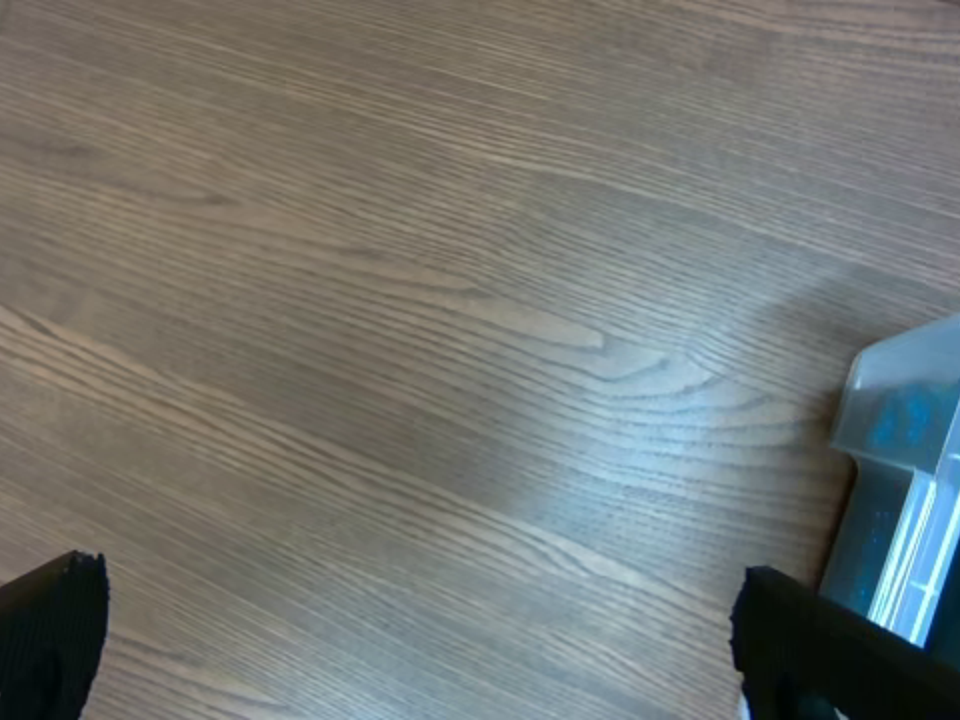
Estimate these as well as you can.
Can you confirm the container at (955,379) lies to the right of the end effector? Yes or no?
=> yes
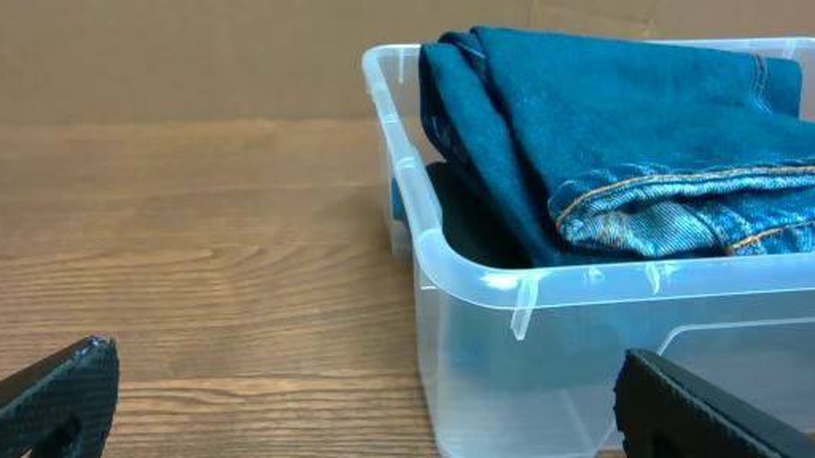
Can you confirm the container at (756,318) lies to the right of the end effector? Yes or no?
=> yes
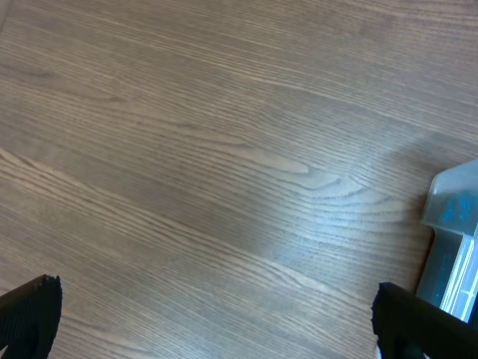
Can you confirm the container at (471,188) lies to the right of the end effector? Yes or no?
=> yes
